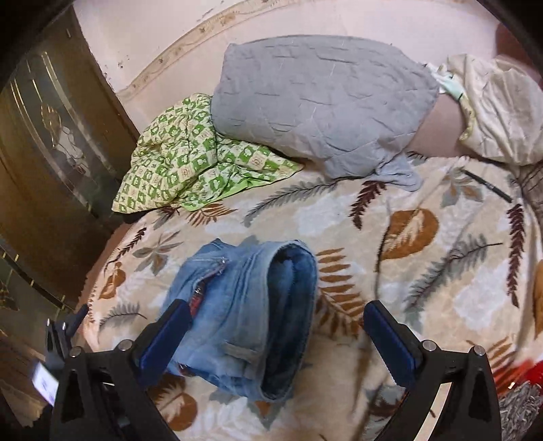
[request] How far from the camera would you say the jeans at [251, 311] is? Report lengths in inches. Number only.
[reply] 8.3
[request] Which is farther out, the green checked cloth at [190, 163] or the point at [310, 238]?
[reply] green checked cloth at [190, 163]
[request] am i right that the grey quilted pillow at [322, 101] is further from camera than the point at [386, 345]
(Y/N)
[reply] Y.
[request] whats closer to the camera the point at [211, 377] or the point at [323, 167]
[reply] point at [211, 377]
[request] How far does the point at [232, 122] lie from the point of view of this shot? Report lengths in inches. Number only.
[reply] 18.7
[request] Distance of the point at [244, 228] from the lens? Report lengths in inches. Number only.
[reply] 16.5
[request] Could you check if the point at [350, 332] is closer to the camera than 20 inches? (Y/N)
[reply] Y.
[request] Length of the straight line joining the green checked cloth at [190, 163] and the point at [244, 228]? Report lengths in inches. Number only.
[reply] 10.0
